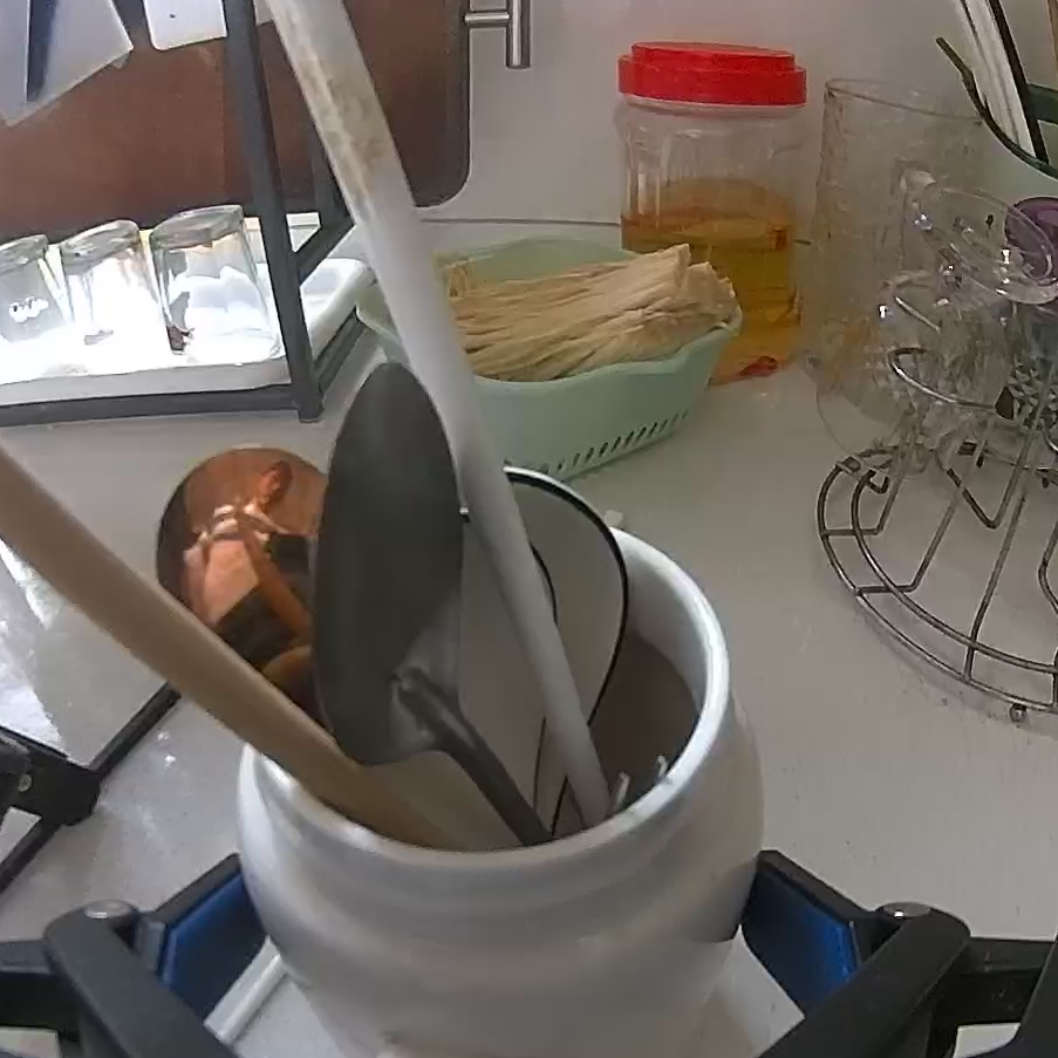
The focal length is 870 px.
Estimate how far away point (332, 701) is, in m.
0.085
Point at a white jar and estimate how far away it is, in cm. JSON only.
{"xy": [554, 970], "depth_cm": 9.4}
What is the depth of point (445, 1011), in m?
0.096
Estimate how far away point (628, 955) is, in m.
0.097
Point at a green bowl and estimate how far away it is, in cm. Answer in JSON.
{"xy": [567, 427], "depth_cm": 31.7}
